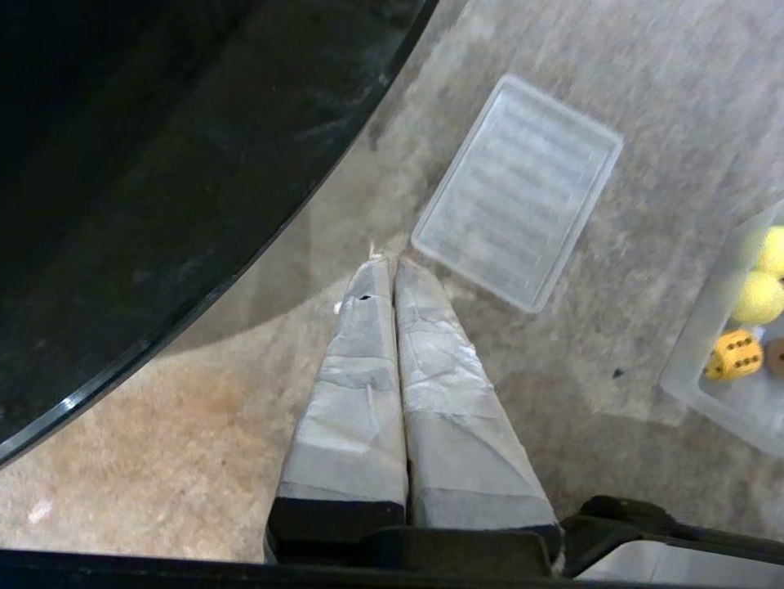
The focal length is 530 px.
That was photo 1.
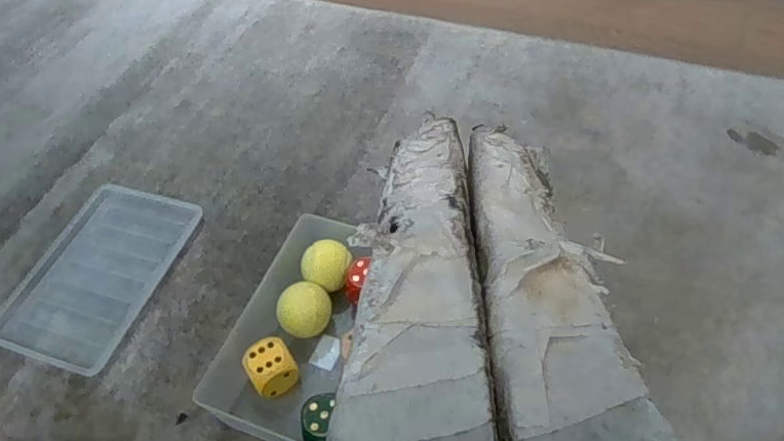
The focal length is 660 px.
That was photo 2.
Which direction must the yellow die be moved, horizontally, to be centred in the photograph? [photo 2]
right
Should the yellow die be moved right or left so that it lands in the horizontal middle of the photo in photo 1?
left
